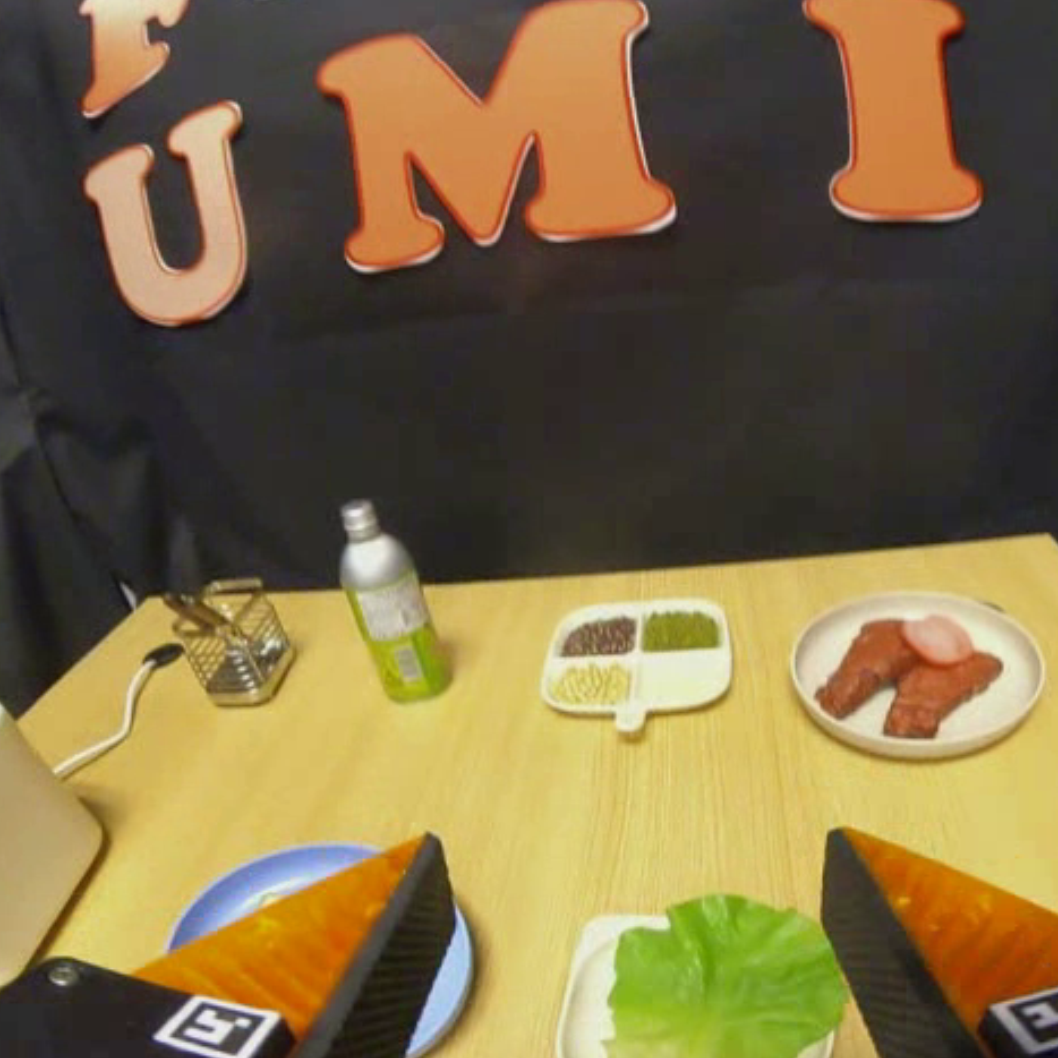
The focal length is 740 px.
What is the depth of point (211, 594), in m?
0.665
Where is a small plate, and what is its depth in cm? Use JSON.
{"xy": [984, 721], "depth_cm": 49.1}
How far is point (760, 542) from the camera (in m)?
0.844
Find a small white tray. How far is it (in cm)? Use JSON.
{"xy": [680, 680], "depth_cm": 59.0}
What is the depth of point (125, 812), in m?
0.486
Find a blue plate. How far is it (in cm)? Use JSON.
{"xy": [309, 862], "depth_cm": 41.6}
